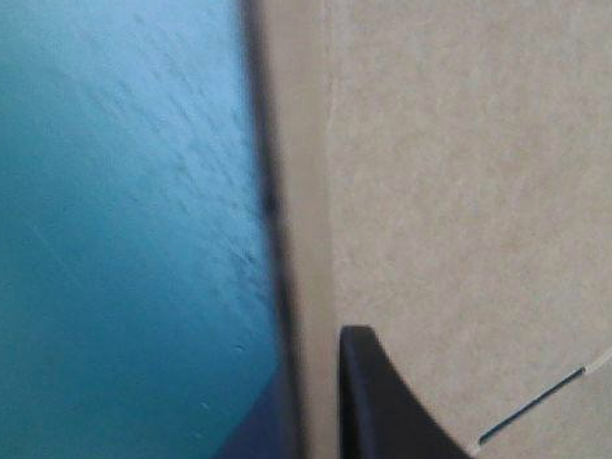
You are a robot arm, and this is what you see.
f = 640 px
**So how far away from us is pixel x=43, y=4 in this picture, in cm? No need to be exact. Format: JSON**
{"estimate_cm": 35}

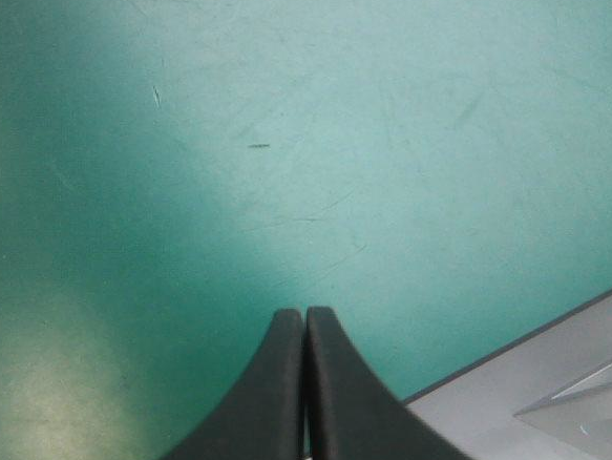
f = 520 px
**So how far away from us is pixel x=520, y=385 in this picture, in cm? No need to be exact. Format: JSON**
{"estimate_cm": 23}

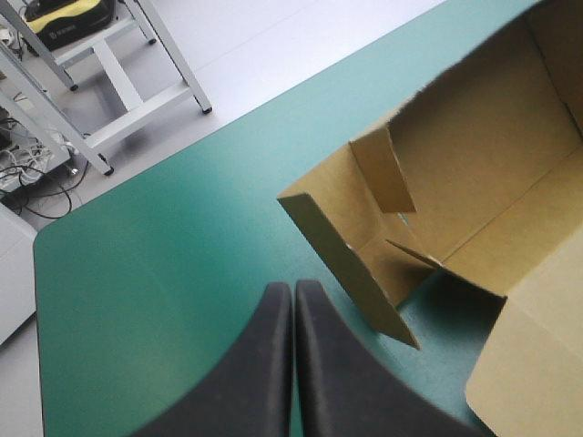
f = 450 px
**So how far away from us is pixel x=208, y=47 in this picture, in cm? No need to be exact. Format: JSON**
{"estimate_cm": 268}

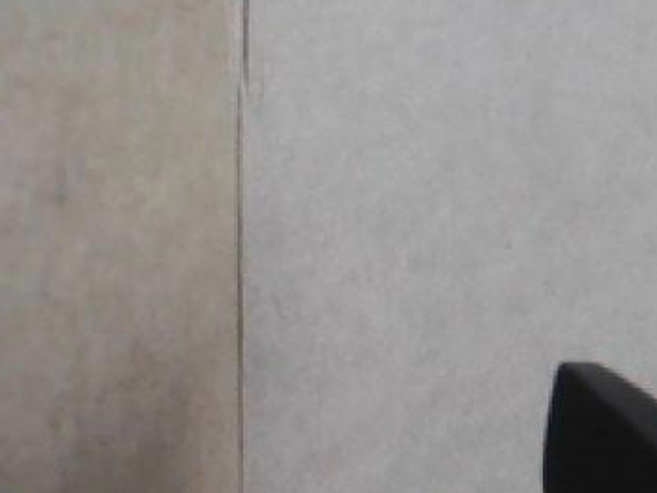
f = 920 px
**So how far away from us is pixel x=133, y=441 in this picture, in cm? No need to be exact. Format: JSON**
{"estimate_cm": 14}

